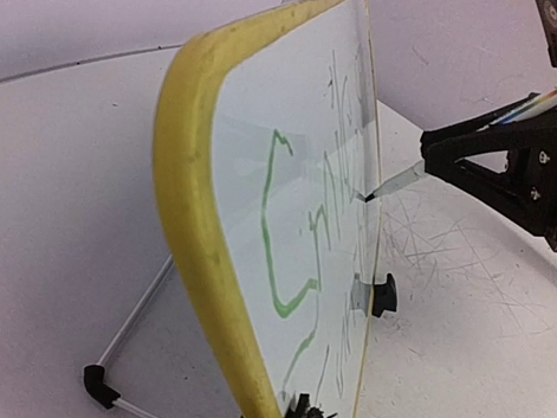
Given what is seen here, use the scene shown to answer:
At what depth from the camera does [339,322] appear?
164mm

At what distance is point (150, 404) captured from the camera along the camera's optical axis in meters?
0.20

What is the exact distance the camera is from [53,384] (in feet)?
0.59

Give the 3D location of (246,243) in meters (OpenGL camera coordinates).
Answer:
(-0.005, -0.006, -0.067)

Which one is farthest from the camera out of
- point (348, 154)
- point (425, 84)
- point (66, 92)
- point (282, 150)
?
point (425, 84)

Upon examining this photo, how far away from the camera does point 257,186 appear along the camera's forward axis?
7.3cm

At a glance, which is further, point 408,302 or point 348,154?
point 408,302

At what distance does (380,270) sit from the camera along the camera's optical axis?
359 mm

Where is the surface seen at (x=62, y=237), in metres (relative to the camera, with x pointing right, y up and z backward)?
(-0.150, -0.019, -0.251)

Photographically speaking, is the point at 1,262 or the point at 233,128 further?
the point at 1,262

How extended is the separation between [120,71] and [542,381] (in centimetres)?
59.4

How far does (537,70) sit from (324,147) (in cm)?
66.8

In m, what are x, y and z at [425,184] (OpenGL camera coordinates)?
(0.204, 0.035, -0.536)

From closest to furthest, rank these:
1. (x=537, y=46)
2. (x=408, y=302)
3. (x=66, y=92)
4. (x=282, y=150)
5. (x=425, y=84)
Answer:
(x=282, y=150) → (x=408, y=302) → (x=66, y=92) → (x=537, y=46) → (x=425, y=84)

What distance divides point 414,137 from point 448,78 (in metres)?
0.14

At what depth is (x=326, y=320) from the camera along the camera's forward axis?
0.443 ft

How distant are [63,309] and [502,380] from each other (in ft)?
1.18

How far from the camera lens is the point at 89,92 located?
15.52 inches

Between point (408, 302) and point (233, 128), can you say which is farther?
point (408, 302)

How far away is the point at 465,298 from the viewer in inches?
14.76

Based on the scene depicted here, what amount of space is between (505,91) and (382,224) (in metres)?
0.43

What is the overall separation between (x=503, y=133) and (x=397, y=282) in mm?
202

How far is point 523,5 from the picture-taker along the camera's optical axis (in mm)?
548
